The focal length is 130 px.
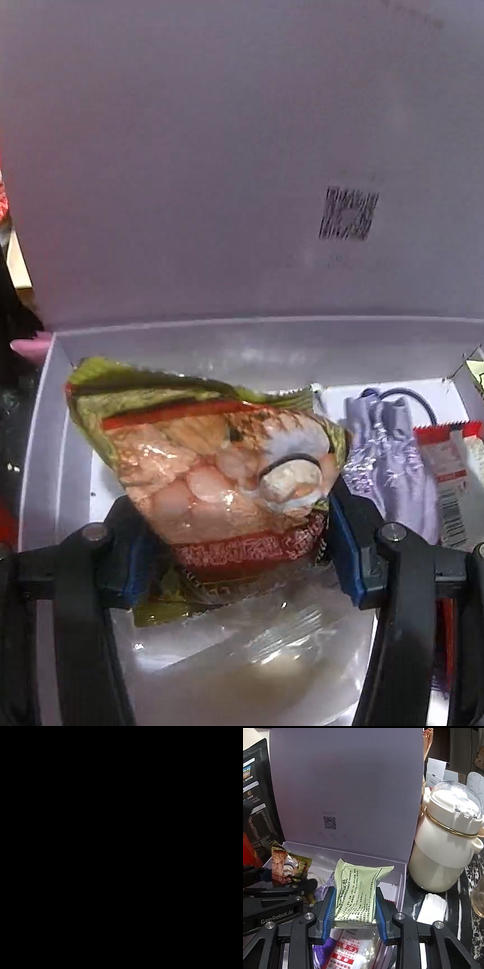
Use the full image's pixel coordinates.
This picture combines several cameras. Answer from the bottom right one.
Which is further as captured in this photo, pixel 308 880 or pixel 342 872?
pixel 308 880

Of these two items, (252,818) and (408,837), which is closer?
(408,837)

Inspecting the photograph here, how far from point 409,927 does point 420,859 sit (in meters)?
0.121

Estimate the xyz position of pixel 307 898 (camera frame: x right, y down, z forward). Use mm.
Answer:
(-73, 66, 155)

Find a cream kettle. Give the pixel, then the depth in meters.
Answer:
(446, 842), 0.131 meters

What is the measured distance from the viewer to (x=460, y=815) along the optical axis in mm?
106

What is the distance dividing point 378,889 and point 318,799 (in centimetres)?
13.2

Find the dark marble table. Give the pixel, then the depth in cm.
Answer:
(454, 924), 14.6 cm

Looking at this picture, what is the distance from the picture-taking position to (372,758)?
114mm

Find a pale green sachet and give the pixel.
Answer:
(357, 891)

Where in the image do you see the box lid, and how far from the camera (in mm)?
[344,783], 138 mm

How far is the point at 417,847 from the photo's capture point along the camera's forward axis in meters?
0.170

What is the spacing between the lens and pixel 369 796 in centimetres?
14.0

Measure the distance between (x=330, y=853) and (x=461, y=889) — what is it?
9.70 inches

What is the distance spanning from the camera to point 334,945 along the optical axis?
129 mm

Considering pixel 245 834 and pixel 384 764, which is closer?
pixel 384 764

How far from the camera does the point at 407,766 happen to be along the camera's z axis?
0.357 feet

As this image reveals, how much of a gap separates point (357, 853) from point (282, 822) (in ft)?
0.467

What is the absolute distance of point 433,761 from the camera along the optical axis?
47.5 cm

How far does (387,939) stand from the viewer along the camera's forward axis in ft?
0.200

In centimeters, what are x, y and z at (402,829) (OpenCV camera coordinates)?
(4.6, -2.3, 14.9)
